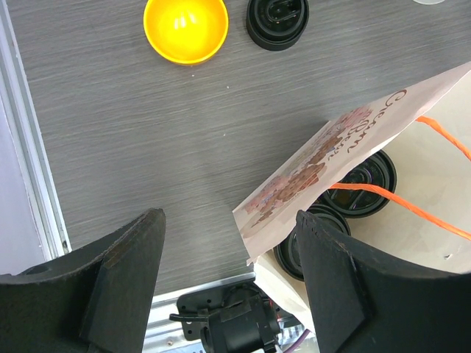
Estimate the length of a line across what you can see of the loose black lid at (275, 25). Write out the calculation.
Physical size ≈ 8.7 cm
Opposite edges: (246, 25), (306, 25)
Size in pixels = 306 - 246 = 60 px
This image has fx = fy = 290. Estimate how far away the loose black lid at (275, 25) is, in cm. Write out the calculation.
Depth = focal length * physical size / size in pixels = 290 * 8.7 / 60 = 42.0 cm
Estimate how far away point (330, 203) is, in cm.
31.5
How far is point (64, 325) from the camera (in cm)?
6.2
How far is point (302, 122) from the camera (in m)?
0.45
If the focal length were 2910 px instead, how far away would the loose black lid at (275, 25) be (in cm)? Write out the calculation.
Depth = focal length * physical size / size in pixels = 2910 * 8.7 / 60 = 421.9 cm
